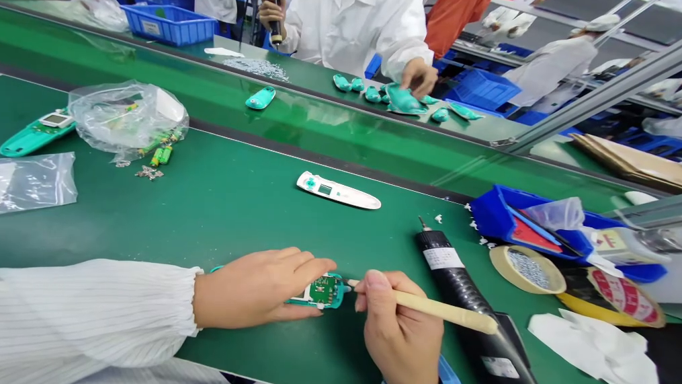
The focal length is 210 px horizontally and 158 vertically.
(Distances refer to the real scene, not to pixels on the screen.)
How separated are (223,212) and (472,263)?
366 mm

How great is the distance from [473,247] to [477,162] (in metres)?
0.47

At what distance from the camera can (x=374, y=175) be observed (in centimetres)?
41.5

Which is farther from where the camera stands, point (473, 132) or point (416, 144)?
point (473, 132)

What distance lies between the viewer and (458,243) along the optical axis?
0.38 meters

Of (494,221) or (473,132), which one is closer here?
(494,221)

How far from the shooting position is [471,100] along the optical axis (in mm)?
2892

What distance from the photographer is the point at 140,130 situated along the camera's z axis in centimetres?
20.5

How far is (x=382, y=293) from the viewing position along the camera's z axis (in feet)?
0.60

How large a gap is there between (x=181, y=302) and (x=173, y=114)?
30.4cm

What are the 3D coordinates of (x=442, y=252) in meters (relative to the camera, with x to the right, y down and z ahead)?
(0.118, 0.100, 0.313)

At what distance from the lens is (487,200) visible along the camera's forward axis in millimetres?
440

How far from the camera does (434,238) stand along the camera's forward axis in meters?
0.33

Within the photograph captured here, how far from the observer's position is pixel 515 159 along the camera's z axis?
78.0cm

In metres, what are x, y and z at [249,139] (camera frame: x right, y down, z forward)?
(-0.164, -0.129, 0.354)

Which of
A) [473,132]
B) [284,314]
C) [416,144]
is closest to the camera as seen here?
[284,314]

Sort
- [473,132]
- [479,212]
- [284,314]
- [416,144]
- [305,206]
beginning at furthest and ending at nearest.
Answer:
[473,132], [416,144], [479,212], [305,206], [284,314]

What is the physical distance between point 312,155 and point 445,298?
1.027ft

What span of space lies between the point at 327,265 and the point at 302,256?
0.03 metres

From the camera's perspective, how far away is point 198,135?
31.0 cm

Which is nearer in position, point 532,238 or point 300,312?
point 300,312

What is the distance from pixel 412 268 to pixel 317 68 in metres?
1.00

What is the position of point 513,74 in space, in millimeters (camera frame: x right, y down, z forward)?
(1882, -1806, 3095)
